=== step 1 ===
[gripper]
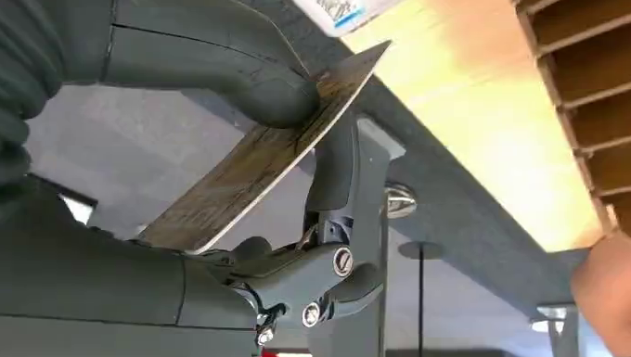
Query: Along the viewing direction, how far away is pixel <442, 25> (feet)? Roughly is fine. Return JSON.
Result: {"estimate_ft": 1}
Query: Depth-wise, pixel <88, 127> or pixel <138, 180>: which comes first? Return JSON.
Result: {"estimate": "pixel <88, 127>"}
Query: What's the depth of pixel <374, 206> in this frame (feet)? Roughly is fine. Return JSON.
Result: {"estimate_ft": 5}
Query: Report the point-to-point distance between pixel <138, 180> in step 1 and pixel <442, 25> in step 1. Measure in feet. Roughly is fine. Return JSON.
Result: {"estimate_ft": 7}
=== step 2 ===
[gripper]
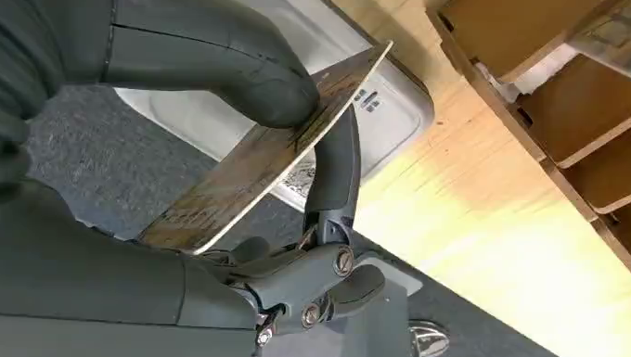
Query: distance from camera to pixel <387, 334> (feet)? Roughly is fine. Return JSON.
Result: {"estimate_ft": 4}
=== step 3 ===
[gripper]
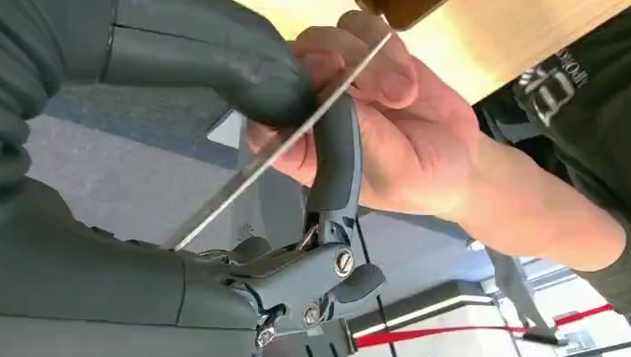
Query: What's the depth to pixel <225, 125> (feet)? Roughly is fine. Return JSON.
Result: {"estimate_ft": 5}
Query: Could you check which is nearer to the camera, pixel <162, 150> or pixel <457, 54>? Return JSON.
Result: {"estimate": "pixel <457, 54>"}
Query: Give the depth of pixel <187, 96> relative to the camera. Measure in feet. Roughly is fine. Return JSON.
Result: {"estimate_ft": 5}
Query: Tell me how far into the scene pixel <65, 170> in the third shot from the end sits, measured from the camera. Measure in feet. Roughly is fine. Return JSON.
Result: {"estimate_ft": 7}
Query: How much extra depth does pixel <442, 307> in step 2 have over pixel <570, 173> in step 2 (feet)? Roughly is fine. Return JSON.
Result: {"estimate_ft": 5}
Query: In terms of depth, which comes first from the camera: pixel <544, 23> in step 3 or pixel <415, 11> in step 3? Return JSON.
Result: {"estimate": "pixel <415, 11> in step 3"}
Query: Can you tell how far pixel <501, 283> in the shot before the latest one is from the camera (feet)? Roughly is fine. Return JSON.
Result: {"estimate_ft": 1}
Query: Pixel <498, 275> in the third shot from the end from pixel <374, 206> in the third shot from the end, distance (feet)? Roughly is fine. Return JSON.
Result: {"estimate_ft": 6}
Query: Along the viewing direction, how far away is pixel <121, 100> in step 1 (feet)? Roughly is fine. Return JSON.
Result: {"estimate_ft": 5}
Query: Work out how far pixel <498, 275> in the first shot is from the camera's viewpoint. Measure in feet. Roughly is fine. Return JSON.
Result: {"estimate_ft": 9}
